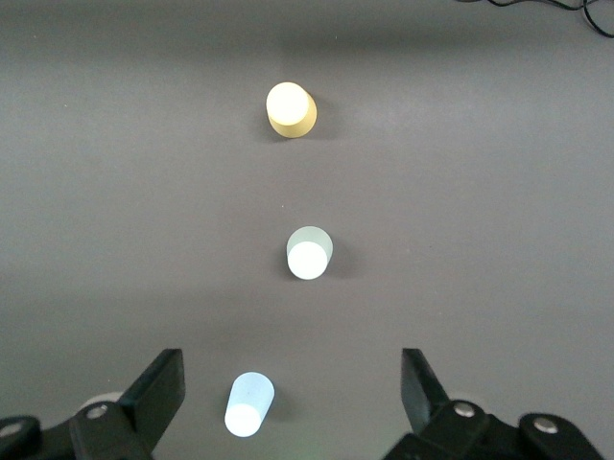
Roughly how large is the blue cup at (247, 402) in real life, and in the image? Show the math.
Actual span ≈ 10.3 cm
Opposite edges: (234, 434), (260, 374)
Apparent span = √((260 - 234)² + (434 - 374)²) = 65 px
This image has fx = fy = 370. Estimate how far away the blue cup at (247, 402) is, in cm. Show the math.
Distance from the camera = focal length × actual span / apparent span = 370 × 10.3 / 65 = 58.6 cm
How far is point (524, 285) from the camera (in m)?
0.614
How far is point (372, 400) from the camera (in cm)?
65.8
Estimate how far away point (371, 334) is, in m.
0.639
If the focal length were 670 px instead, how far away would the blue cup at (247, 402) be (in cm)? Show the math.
Distance from the camera = focal length × actual span / apparent span = 670 × 10.3 / 65 = 106.2 cm
